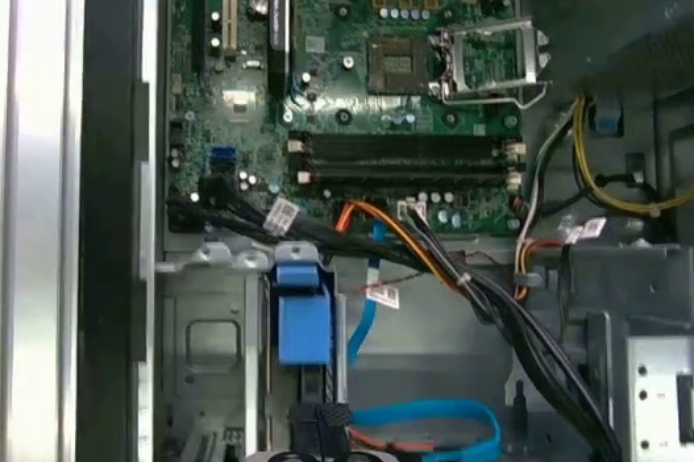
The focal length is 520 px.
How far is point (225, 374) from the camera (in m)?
0.362
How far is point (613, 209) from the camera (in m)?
0.335
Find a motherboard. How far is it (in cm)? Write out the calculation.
Pixel: (348, 45)
Endpoints: (170, 63), (527, 71)
Size in the image = √((527 - 170)² + (71 - 63)²) = 357 px
True size ≈ 24.4 cm
Depth = focal length · true size / size in the image = 520 · 24.4 / 357 = 35.5 cm
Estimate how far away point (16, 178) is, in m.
0.366
